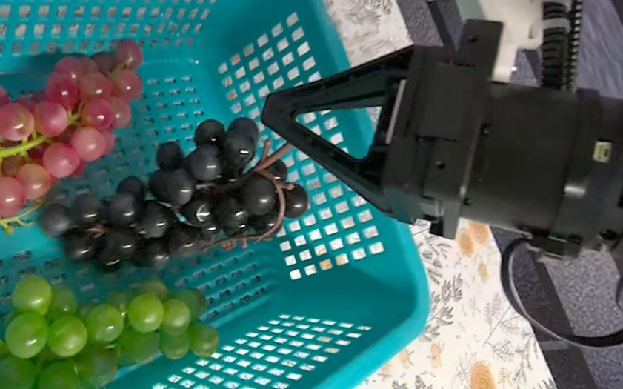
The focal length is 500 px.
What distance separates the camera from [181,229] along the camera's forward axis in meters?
0.268

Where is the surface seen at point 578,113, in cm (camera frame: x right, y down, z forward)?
(9.8, -2.9, 20.6)

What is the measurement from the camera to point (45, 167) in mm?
255

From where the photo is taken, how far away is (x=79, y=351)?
0.241 metres

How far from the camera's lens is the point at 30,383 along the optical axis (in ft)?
0.732

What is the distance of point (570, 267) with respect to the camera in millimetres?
665

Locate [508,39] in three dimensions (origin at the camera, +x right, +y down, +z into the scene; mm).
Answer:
(87, -66, 243)

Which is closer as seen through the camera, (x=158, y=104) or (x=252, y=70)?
(x=158, y=104)

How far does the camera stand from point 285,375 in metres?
0.264

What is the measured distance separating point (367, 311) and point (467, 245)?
11.83 inches

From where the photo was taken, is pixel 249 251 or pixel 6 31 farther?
pixel 249 251

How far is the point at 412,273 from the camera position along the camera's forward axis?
33.1cm

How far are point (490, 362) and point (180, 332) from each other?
39.5cm

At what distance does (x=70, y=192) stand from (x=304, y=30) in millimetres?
186

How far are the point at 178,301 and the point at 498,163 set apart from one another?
17.5 centimetres

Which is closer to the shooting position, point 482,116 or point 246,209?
point 482,116

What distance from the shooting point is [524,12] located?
24.0 cm

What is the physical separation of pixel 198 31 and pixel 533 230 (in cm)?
25.9

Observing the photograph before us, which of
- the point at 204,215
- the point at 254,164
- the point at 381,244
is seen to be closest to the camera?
the point at 204,215

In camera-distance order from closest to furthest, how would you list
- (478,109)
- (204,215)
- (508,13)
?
(478,109) → (508,13) → (204,215)

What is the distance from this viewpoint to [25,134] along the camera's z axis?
24.6cm

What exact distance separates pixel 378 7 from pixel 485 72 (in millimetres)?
444

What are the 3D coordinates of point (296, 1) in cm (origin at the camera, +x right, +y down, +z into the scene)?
(-1.2, -12.4, 34.6)
